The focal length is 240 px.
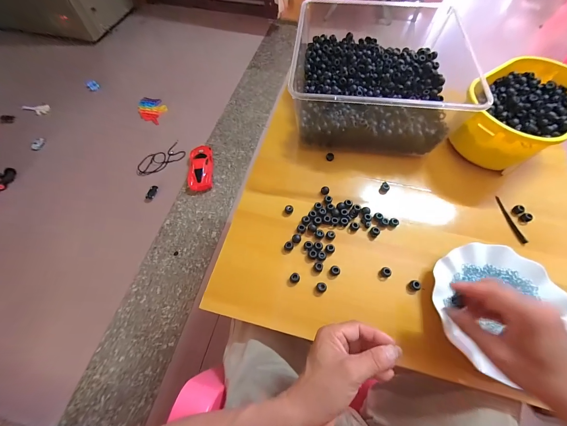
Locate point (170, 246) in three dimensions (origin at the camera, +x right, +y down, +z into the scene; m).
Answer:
(-0.436, 0.128, 0.944)

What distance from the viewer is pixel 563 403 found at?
0.21 metres

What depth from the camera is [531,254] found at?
44.8 centimetres

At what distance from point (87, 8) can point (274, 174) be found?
1972 millimetres

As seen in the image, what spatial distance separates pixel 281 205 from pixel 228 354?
25.7 centimetres

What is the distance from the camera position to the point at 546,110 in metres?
0.43

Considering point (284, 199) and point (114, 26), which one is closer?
point (284, 199)

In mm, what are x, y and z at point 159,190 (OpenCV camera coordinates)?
(-550, -98, 1083)

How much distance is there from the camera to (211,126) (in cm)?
132.7

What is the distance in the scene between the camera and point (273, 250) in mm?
407

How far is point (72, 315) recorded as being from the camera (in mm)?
993

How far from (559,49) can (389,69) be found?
74.37 inches

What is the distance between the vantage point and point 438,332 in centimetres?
34.7

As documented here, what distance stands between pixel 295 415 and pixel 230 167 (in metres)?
0.99

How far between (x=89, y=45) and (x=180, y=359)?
1.89m

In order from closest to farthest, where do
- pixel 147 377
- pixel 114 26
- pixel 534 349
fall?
pixel 534 349 → pixel 147 377 → pixel 114 26

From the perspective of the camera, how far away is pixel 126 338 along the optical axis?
0.79 meters

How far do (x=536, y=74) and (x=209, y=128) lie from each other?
124.6cm

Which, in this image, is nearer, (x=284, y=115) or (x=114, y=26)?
(x=284, y=115)

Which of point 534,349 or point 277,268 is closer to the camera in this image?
point 534,349

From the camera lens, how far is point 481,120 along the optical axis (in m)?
0.40

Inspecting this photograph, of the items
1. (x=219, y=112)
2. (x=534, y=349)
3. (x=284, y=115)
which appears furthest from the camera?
(x=219, y=112)

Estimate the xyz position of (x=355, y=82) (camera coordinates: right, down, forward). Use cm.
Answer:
(15.0, -27.1, 50.6)
